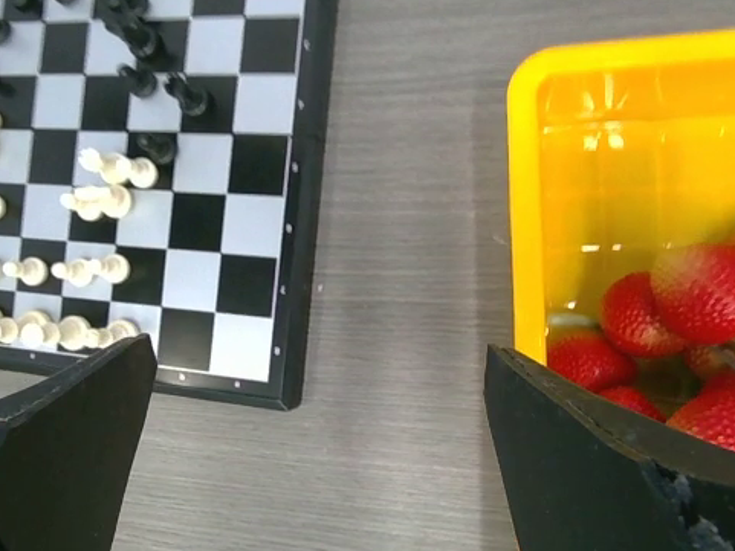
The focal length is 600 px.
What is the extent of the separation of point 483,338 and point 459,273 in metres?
0.03

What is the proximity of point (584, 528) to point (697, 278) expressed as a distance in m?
0.16

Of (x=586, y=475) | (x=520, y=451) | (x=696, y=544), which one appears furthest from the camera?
(x=520, y=451)

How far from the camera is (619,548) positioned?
84 mm

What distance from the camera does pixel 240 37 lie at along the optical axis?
317mm

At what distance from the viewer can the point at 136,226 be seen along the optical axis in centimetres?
32.1

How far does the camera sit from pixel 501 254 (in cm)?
30.5

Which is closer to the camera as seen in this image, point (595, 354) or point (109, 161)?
point (595, 354)

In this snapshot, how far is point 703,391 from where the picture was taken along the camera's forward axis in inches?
9.63

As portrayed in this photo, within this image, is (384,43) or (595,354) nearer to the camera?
(595,354)

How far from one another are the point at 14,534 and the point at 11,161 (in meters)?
0.32

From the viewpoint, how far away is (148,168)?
12.40 inches

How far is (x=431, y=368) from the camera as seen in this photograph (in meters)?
0.31

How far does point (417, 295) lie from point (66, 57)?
0.24 meters

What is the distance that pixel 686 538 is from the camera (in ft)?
0.23

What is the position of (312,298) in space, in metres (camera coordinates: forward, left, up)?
(0.319, 0.030, -0.012)

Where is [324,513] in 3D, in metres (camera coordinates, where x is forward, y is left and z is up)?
(0.311, 0.023, -0.125)

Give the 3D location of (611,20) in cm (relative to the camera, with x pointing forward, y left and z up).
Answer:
(30.3, -12.0, 12.5)

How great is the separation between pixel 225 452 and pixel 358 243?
5.34 inches

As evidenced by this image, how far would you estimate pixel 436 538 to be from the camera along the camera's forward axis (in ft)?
0.99

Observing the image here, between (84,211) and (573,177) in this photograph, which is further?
(84,211)

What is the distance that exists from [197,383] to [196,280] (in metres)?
0.06

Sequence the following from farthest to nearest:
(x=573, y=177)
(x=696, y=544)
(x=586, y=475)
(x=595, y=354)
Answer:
(x=573, y=177)
(x=595, y=354)
(x=586, y=475)
(x=696, y=544)
